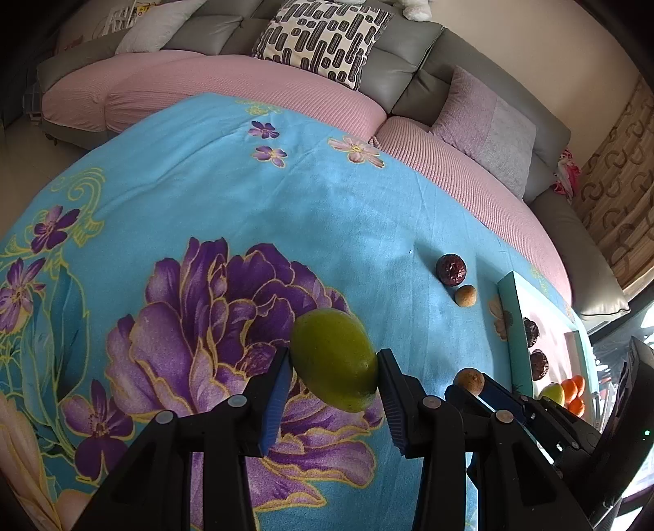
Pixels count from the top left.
Tell me the distance from the viewpoint to the green mango near 327,348.

10.1 centimetres

Tell me the distance from the viewpoint to the blue flowered cloth near 285,204.

20.9 centimetres

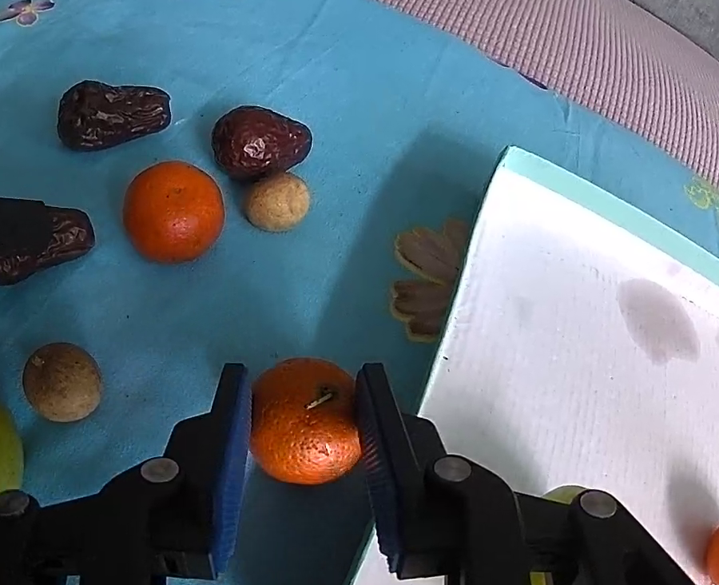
Tell me the distance from the viewpoint to the tangerine near 305,427.

11.9 centimetres

Tell me the distance from the viewpoint to pixel 609,114.

34.0 centimetres

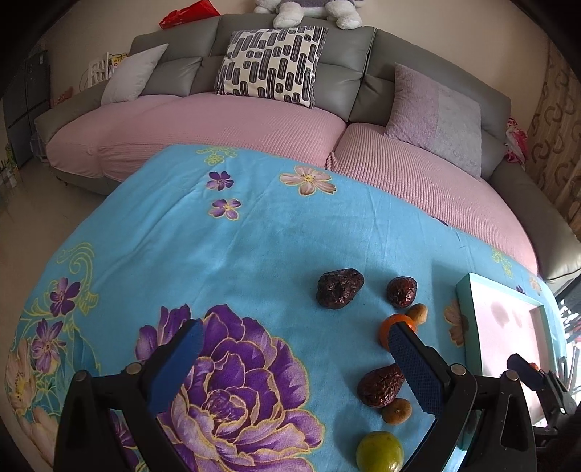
Tell me the distance from the viewpoint to the dates near 340,288.

19.5 centimetres

Tell me the distance from the viewpoint to pixel 412,420.

14.1 centimetres

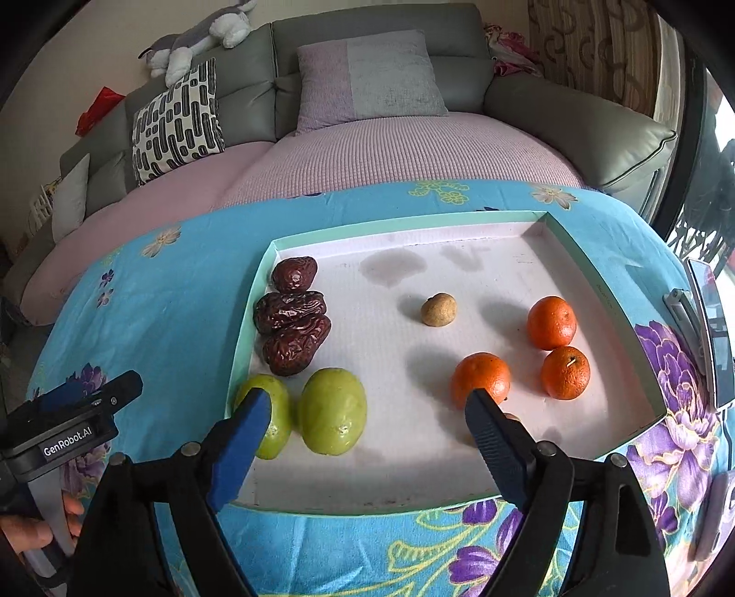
Tell me the distance from the viewpoint to pixel 308,102.

57.3 centimetres

Tell me the distance from the viewpoint to the tray near 597,285.

17.8 centimetres

